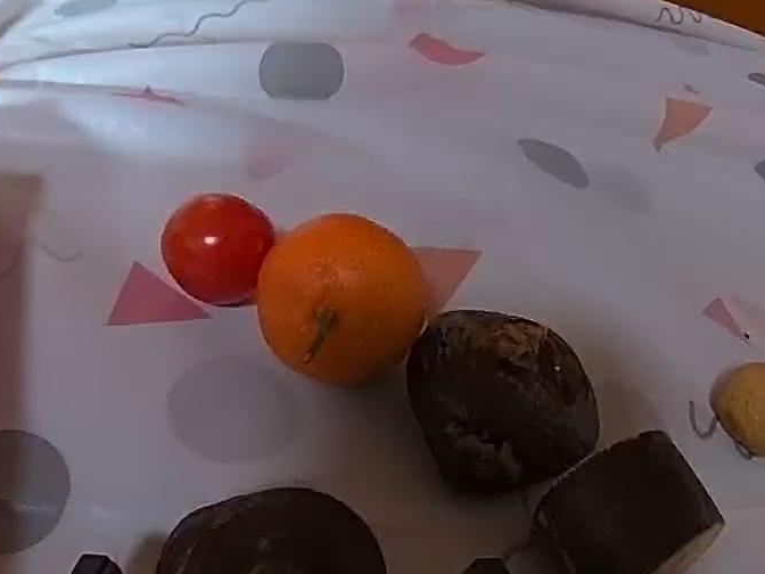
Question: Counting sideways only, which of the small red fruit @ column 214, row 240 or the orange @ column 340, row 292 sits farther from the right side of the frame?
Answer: the small red fruit

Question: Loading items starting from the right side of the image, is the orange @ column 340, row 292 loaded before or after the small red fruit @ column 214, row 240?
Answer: before

